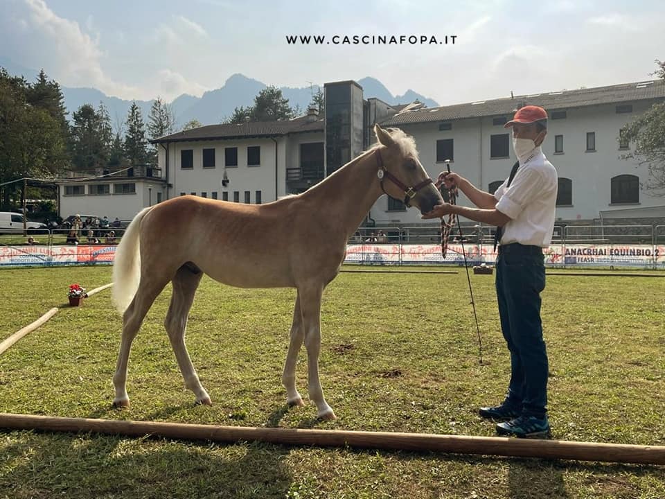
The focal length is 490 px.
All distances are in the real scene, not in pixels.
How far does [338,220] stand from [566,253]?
17922 millimetres

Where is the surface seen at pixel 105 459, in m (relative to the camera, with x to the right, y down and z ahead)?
(-1.64, 1.52, 3.53)

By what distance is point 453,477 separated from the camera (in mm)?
3287

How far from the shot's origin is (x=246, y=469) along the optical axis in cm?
342

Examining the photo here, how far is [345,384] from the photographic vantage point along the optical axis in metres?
5.27

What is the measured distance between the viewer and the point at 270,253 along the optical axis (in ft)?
15.0

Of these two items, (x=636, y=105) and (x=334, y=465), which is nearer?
(x=334, y=465)

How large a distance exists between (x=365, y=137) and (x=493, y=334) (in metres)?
37.1

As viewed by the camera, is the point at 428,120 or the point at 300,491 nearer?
the point at 300,491

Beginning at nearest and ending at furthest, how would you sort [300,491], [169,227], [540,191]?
1. [300,491]
2. [540,191]
3. [169,227]

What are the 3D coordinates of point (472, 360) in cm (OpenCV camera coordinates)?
(175, 139, 615)

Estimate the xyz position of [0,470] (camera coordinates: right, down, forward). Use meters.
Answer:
(-2.28, 1.52, 3.37)

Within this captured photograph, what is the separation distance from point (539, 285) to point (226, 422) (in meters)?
2.90

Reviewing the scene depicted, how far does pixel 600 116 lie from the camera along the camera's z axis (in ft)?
124

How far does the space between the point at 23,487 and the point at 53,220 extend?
174 ft

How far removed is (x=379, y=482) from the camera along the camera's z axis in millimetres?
3258

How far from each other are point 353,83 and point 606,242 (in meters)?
25.3

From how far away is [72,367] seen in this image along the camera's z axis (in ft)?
19.0

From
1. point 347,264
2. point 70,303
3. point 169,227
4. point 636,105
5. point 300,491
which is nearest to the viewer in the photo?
point 300,491

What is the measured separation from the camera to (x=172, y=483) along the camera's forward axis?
3.23 metres

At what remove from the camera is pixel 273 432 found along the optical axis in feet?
12.4

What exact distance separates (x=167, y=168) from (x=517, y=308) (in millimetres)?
47830
